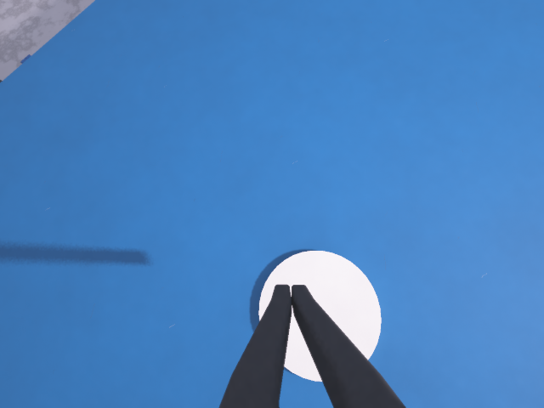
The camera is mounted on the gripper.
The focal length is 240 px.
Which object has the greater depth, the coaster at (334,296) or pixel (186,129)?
The more distant is pixel (186,129).
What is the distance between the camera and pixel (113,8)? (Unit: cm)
It's 34.0 cm away.
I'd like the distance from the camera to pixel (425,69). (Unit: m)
The depth is 0.260 m.
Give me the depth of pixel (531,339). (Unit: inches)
Looks like 7.1 in.
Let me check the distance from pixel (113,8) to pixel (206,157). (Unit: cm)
I'd say 28.5 cm.
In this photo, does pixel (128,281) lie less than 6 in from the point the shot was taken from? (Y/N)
N
